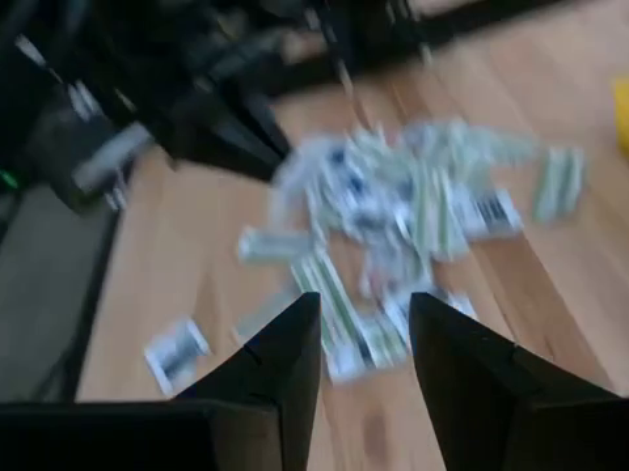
How far does the camera sit from the point at <505, 55> in metres? Answer: 0.497 m.
Report the depth value at the point at <486, 73>. Use metres. Answer: 0.484 m.
Give me the range from the camera to the point at <156, 266>. Use metres. Answer: 0.450 m.
Would you say the point at <447, 208> is behind the point at <612, 363>, depth-wise, from the camera's view? Reply YES or NO. Answer: YES.
How much distance separates the camera from the point at <17, 221> in metres? Answer: 2.306 m.
What's the range from the camera to the point at <384, 63> in metres? Answer: 0.559 m.
Calculate the distance from the point at <505, 55> to the point at <612, 363>. Use metres. Answer: 0.382 m.
